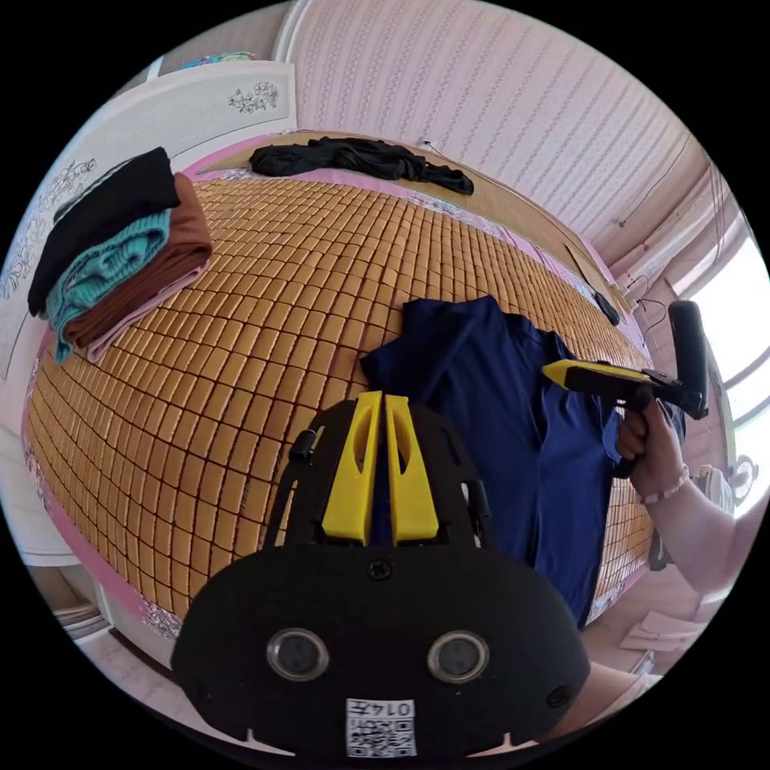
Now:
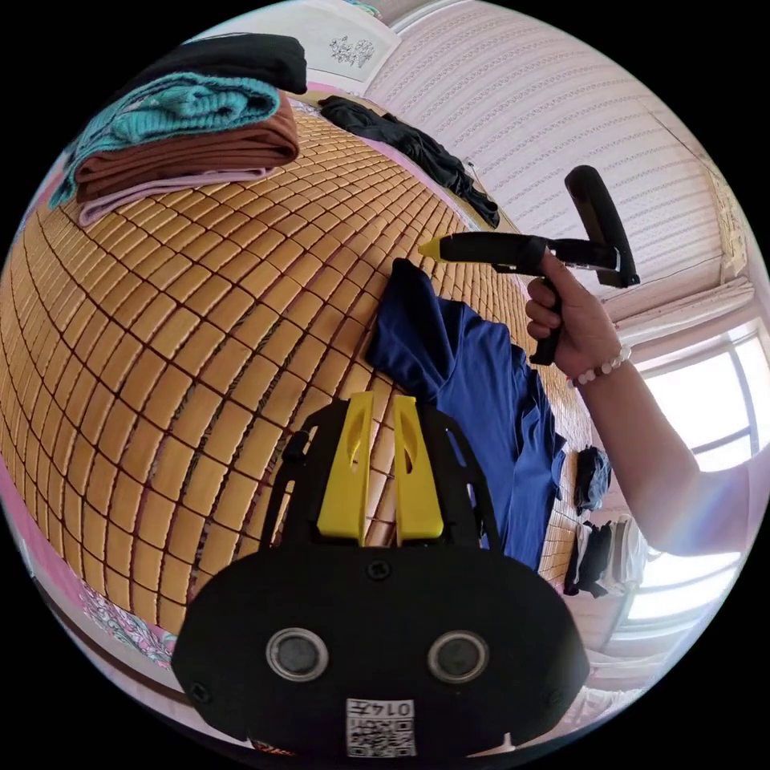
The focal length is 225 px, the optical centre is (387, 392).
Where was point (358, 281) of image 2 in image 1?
[295, 329]
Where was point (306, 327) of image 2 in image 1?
[254, 388]
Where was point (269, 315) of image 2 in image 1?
[226, 391]
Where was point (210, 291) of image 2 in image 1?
[185, 387]
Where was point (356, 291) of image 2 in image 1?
[293, 340]
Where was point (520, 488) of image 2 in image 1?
[554, 478]
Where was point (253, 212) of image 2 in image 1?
[202, 308]
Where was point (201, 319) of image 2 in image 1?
[183, 410]
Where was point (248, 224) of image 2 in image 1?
[200, 321]
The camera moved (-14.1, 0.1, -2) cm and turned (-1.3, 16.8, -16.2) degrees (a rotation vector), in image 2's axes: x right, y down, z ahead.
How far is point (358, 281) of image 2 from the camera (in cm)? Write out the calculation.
In image 1: (295, 329)
Lens distortion: too large to triangulate
Depth by eye ≈ 26.5 cm
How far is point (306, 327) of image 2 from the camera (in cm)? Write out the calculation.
In image 1: (254, 388)
Lens distortion: too large to triangulate
Depth by eye ≈ 21.4 cm
